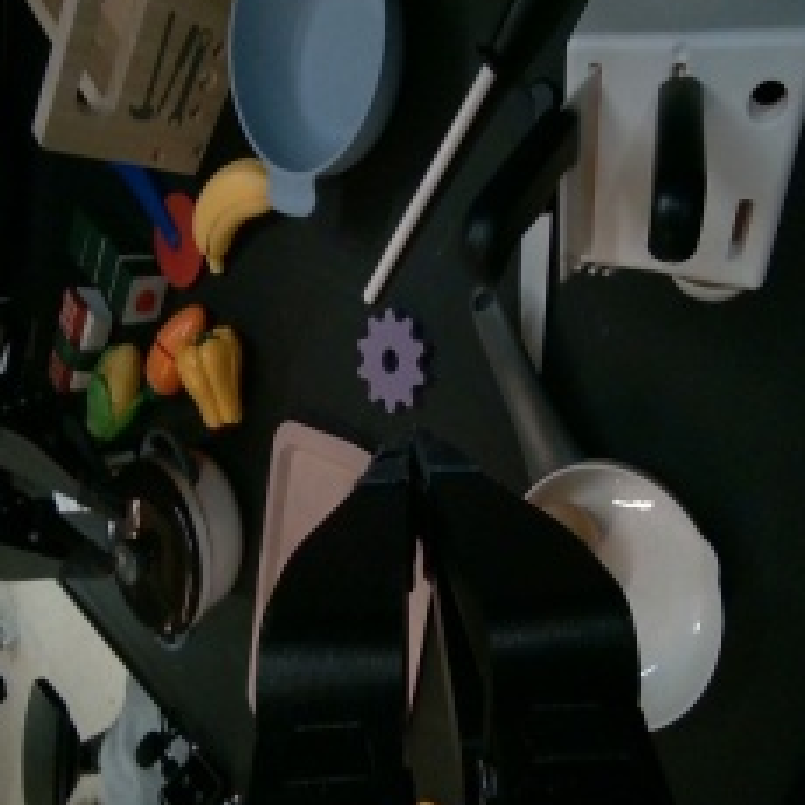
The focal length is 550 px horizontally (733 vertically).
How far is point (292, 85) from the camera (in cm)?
36.8
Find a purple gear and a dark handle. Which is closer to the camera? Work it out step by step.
Purple gear: pixel (393, 365), depth ≈ 37.4 cm
Dark handle: pixel (673, 169), depth ≈ 13.8 cm
Compare the depths: 13.8 < 37.4
Answer: dark handle
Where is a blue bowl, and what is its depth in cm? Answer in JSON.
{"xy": [316, 50], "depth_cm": 36.4}
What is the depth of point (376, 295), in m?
0.372
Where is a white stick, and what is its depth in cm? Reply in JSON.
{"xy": [449, 148], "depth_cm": 32.8}
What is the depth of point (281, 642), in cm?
7.3
